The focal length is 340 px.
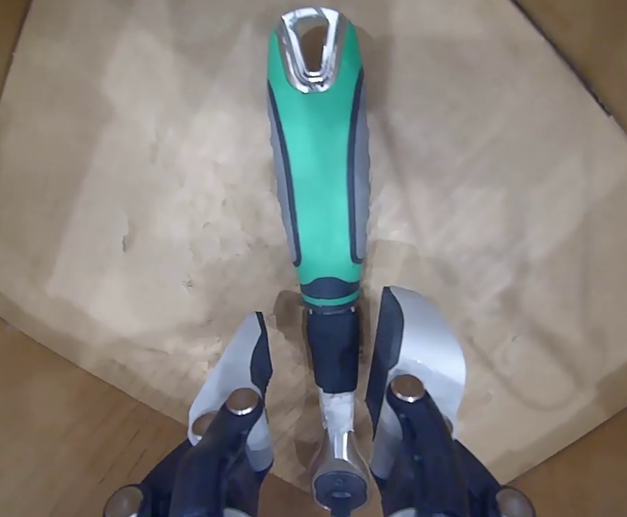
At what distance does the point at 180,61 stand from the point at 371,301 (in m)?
0.125

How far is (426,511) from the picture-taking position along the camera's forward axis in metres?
0.060

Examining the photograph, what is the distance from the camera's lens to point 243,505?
0.240 ft

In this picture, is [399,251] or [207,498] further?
[399,251]

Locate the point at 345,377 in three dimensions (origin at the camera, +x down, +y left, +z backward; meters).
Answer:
(0.052, -0.012, -0.140)

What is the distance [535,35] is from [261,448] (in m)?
0.166

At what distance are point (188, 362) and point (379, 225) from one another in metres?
0.119

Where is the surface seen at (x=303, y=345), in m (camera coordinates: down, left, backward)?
(0.045, 0.007, -0.167)

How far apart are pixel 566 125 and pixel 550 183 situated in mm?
23

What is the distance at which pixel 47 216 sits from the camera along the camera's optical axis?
0.519ft

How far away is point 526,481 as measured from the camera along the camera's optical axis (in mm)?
173

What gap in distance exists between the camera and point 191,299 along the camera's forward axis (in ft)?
0.537

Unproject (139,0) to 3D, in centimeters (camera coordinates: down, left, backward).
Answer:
(-9.4, 6.4, -13.1)

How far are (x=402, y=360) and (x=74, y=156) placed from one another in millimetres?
156

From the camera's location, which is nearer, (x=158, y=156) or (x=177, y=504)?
(x=177, y=504)

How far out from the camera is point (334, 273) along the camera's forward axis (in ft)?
0.408

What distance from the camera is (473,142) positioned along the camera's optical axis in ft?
0.442

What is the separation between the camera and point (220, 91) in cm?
13.8

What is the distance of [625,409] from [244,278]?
0.211 metres

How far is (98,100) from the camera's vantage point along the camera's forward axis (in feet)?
0.468

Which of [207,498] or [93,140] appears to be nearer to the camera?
[207,498]
